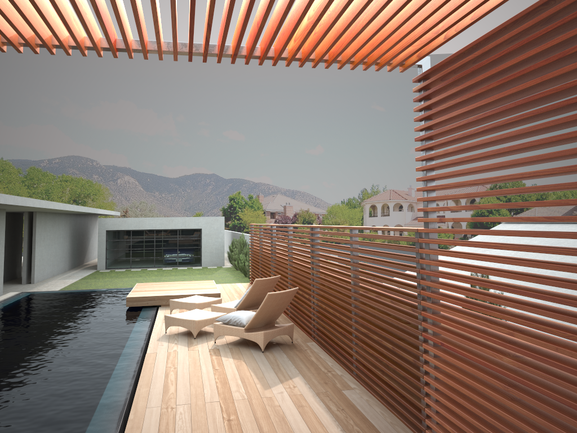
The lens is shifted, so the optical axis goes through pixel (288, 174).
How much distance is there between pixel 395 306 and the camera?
485 cm

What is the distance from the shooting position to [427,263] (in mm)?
4028

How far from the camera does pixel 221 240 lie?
2820 cm

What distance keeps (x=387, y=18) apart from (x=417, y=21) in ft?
0.74

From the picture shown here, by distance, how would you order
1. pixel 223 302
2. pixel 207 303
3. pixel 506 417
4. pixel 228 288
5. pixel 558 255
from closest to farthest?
pixel 506 417 → pixel 207 303 → pixel 223 302 → pixel 558 255 → pixel 228 288

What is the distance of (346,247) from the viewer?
19.8 ft

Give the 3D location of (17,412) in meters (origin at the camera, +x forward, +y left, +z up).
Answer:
(4.85, 2.64, -2.32)

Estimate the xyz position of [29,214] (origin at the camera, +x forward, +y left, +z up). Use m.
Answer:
(20.97, 10.93, -1.68)

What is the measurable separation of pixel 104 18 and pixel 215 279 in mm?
19110

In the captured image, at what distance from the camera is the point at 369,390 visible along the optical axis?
5.27 metres

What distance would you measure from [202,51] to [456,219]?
2.28 m

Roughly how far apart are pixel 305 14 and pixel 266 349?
17.4ft

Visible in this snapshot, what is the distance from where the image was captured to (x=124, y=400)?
16.9 ft

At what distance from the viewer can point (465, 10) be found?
3092mm

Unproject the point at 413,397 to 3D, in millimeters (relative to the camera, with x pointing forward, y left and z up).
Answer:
(4315, -1082, -1927)

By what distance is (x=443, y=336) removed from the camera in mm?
3964

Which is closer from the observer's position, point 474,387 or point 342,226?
point 474,387

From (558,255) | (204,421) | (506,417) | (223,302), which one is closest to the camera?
(506,417)

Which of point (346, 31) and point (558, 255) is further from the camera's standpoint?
point (558, 255)

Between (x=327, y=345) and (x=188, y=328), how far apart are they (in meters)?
2.37

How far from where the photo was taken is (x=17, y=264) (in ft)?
75.6

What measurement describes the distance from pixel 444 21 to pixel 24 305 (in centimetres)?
1126

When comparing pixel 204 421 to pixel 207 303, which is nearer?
pixel 204 421
